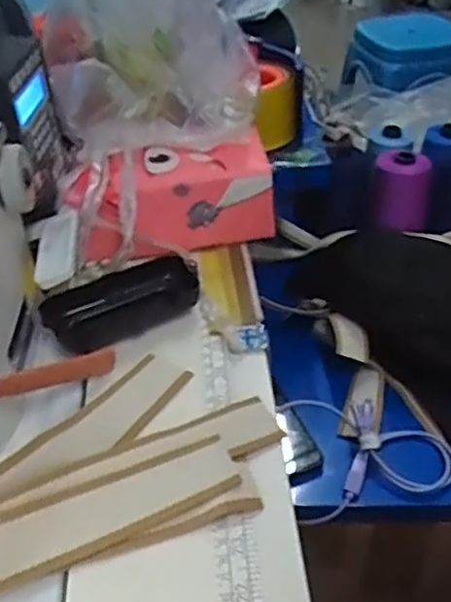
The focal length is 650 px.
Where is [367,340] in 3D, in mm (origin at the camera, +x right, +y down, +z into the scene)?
(141, 39, 635)

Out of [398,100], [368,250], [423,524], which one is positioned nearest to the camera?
[423,524]

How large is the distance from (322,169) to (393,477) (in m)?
0.29

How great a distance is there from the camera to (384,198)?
2.611 feet

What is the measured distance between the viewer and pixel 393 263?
26.92 inches

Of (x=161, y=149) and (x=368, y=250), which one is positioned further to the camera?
(x=368, y=250)

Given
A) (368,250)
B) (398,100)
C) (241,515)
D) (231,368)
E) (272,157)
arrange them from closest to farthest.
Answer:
(241,515)
(231,368)
(272,157)
(368,250)
(398,100)

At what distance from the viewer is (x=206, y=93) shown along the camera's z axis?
0.51 meters

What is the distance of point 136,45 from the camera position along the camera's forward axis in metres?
0.53

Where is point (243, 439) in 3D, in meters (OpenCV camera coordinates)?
(0.011, 0.083, 0.385)

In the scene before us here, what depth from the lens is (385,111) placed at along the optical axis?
1.10m

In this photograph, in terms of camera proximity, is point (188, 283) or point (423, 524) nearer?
point (188, 283)

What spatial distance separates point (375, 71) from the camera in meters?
2.00

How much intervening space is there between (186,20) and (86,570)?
40.0 centimetres

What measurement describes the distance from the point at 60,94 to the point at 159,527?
0.31m

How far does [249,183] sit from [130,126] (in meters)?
0.10

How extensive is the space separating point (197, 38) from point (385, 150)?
370 mm

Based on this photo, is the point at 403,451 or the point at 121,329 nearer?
the point at 121,329

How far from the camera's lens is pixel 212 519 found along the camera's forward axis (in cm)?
35.1

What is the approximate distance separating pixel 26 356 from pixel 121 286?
0.305ft

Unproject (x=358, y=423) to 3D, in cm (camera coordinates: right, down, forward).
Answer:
(11.7, 10.9, 56.6)

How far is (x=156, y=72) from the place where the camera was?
0.53 m

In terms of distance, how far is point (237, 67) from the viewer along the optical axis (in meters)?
0.56
